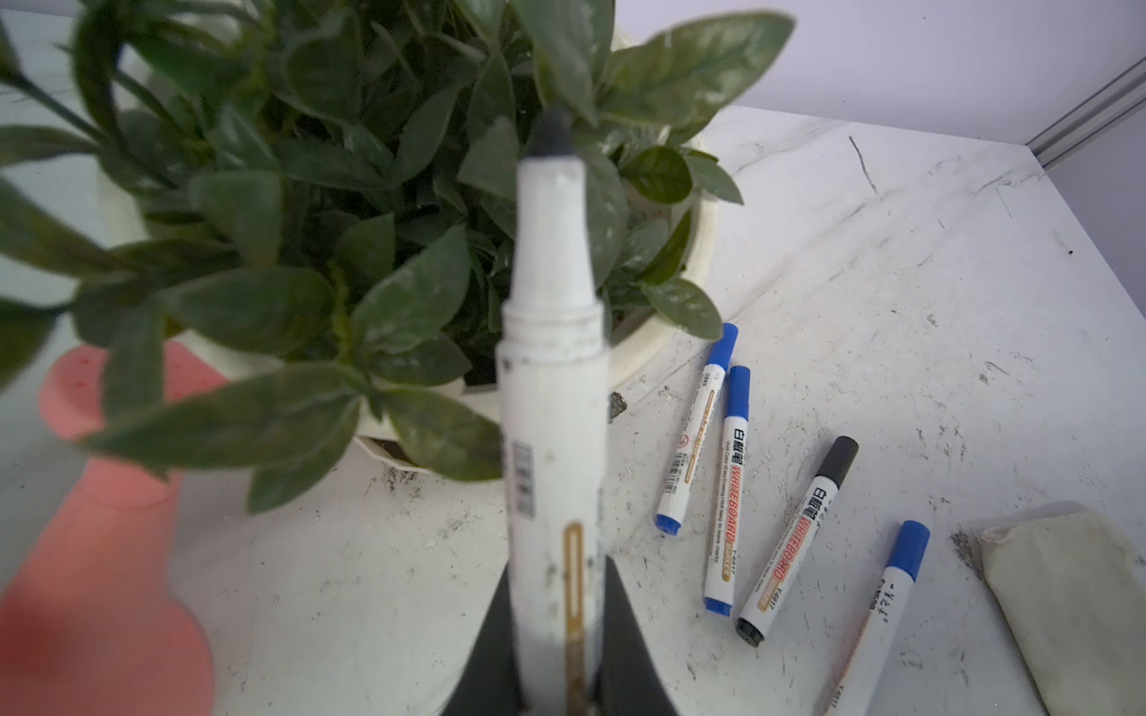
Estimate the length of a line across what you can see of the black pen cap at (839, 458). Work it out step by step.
True size ≈ 3.0 cm
Edge pixels: (829, 478), (850, 438)
Size in pixels = √((850 - 829)² + (478 - 438)²) = 45 px
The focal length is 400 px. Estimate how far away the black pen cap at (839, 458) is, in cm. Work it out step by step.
Depth = focal length × true size / size in pixels = 400 × 3.0 / 45 = 26.7 cm
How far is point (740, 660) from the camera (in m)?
0.211
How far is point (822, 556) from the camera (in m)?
0.240
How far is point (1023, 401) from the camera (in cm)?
32.1
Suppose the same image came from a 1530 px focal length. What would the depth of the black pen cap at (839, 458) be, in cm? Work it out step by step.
Depth = focal length × true size / size in pixels = 1530 × 3.0 / 45 = 102.0 cm
